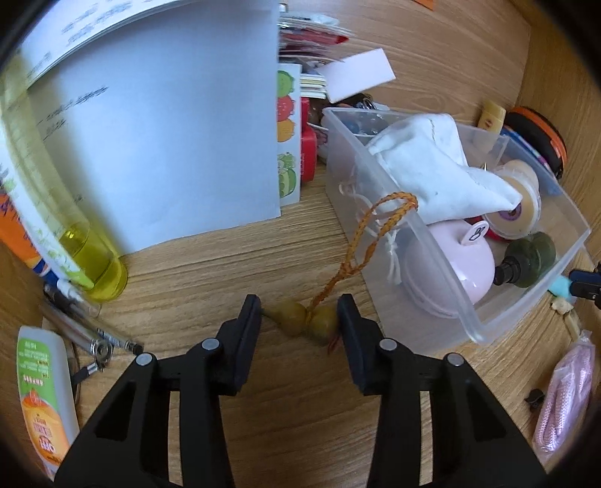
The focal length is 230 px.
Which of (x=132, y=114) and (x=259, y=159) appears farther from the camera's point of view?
(x=259, y=159)

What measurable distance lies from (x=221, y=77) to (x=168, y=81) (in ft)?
0.087

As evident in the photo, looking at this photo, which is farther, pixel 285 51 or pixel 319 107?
pixel 319 107

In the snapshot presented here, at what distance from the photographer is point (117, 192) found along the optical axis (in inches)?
4.25

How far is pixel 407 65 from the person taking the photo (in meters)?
0.203

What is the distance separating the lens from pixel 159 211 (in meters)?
0.133

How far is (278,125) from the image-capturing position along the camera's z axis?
5.08 inches

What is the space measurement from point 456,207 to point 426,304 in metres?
0.059

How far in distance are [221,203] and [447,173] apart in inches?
5.47

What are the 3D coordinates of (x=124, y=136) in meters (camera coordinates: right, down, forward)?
(-0.094, -0.058, 0.086)

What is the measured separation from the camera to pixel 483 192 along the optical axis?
9.7 centimetres

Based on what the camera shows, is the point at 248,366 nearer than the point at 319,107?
Yes

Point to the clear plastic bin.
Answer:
(470, 319)

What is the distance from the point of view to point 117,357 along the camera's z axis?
3.77 inches

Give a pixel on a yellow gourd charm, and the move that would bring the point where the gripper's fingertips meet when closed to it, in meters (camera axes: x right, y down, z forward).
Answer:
(304, 319), offset (0.002, 0.004, -0.015)

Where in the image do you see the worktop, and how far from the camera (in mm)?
[301,432], 85 mm

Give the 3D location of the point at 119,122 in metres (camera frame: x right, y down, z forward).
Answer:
(-0.094, -0.064, 0.080)

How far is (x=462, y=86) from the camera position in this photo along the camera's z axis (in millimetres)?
235

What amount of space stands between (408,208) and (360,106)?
145 millimetres

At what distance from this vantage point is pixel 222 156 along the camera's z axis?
0.122 m
